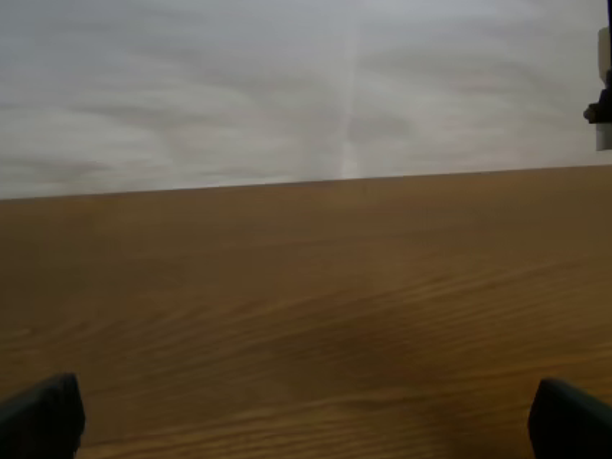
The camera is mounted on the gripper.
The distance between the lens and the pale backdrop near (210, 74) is 57.5 cm.
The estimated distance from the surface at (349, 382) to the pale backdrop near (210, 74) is 41.0 cm.
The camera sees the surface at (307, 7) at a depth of 56.7 cm.
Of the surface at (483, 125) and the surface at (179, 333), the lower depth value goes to the surface at (179, 333).
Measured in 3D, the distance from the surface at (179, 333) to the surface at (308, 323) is 10.8 cm.
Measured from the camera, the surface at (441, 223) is 58.7 cm away.
